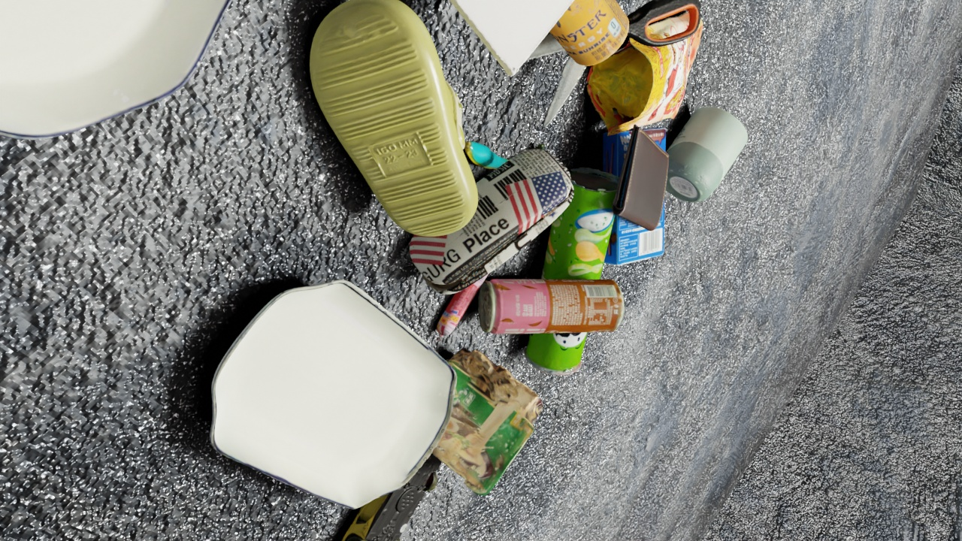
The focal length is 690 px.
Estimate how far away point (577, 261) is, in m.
0.76
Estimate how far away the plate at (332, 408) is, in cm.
59.0
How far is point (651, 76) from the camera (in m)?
0.75
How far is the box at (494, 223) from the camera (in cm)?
61.6
